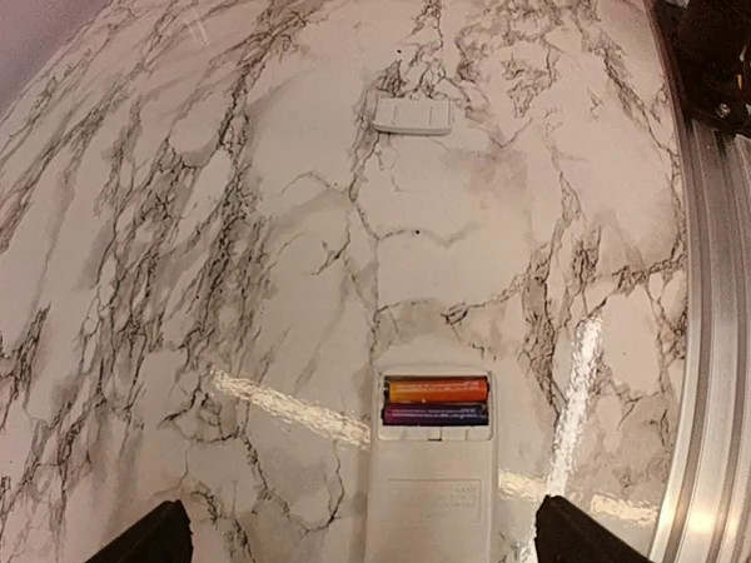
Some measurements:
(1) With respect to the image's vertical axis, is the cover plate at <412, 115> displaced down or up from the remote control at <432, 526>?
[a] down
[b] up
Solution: [b]
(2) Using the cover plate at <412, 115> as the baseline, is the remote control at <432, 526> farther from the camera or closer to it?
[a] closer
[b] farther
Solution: [a]
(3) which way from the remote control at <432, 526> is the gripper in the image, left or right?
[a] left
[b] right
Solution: [a]
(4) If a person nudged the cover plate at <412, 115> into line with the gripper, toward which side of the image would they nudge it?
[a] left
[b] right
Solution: [a]
